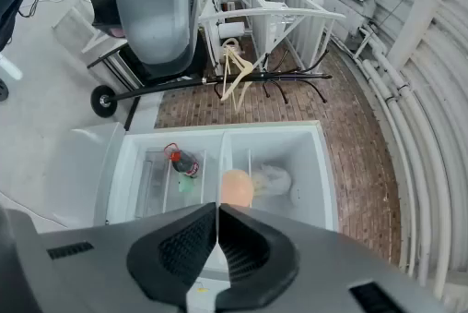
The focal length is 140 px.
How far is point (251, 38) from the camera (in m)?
1.689
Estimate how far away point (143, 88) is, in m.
0.958
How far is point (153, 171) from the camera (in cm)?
62.9
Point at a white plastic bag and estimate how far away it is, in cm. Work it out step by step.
Pixel: (271, 180)
Endpoints: (271, 165), (271, 195)
Span in the image = 195 - 165 = 30 px
Real span: about 14.1 cm
Depth = focal length * real span / span in the image = 140 * 14.1 / 30 = 65.8 cm
